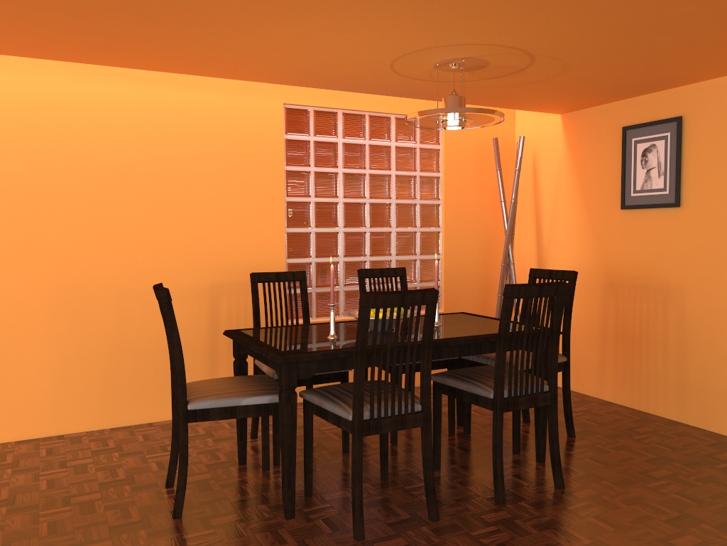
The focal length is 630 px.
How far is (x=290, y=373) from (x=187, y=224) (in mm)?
1506

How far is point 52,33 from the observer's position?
228 cm

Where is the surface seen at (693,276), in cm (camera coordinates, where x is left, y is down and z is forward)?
(-166, 2, 316)

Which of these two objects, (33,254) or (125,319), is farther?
(125,319)

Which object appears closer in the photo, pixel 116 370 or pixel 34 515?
pixel 34 515

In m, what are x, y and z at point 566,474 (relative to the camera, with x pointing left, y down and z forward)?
(-0.83, 0.82, 2.56)

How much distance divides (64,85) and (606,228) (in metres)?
2.98

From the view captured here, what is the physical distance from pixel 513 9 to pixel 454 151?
6.62 ft

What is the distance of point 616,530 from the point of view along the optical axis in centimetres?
208

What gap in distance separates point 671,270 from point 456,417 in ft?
4.45

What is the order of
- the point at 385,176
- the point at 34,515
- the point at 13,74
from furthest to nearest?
the point at 385,176 > the point at 13,74 > the point at 34,515

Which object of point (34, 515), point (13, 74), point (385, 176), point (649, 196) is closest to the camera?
point (34, 515)

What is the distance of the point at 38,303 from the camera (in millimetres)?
3035

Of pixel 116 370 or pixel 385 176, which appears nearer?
pixel 116 370

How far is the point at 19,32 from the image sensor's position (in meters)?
2.27

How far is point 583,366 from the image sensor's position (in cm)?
383

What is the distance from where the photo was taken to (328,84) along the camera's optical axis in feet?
10.2

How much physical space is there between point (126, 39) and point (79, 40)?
0.18 meters

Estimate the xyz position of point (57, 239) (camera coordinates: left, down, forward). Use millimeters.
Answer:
(1488, -164, 3057)

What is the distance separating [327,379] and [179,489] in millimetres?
804

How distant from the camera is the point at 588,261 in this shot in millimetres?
3762

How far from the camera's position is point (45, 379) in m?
3.07

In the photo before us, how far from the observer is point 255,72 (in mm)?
2862
